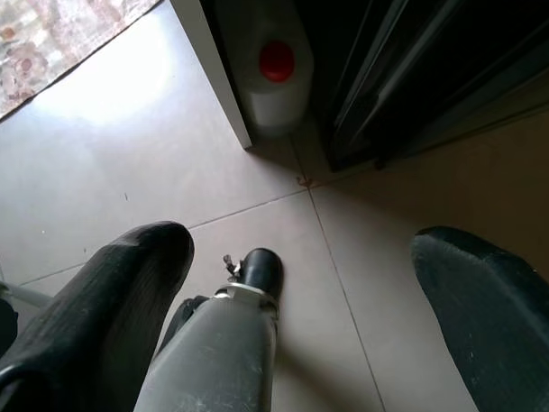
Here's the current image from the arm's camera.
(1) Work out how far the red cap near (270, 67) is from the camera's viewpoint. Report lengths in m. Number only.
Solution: 0.433
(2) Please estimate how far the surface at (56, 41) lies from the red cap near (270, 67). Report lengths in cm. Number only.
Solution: 52.7
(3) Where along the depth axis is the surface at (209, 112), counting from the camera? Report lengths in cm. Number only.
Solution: 67.3
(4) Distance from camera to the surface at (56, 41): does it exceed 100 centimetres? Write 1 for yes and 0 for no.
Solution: 0
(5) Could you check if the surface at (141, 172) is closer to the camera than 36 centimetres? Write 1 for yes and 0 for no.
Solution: 0
